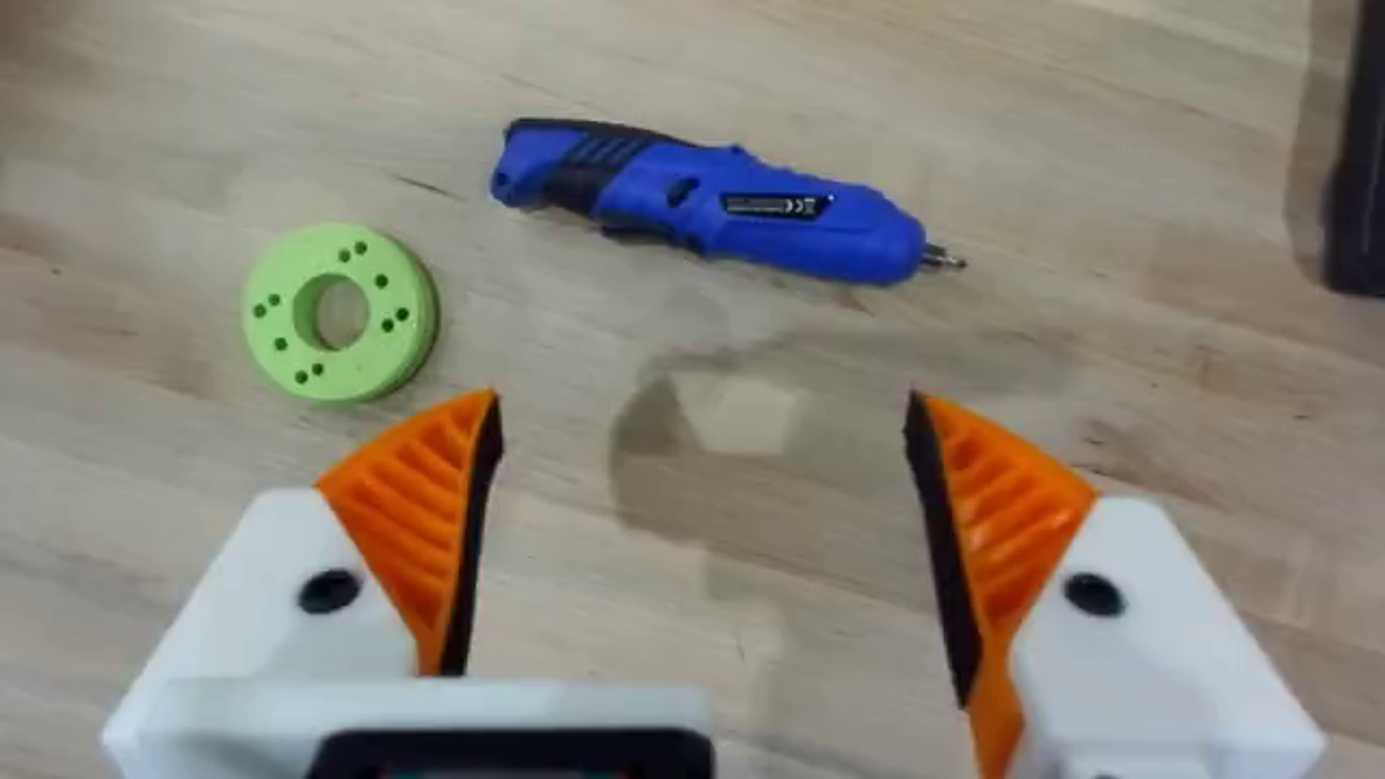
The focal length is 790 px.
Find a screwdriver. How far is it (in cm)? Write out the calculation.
Location: (715, 204)
Opposite edges: (501, 157), (928, 242)
Size in the image = √((928 - 501)² + (242 - 157)²) = 435 px
Physical size ≈ 20.2 cm
Depth = focal length × physical size / size in the image = 790 × 20.2 / 435 = 36.7 cm
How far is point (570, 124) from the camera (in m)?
0.38
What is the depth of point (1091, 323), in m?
0.40
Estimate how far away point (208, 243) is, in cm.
40.4
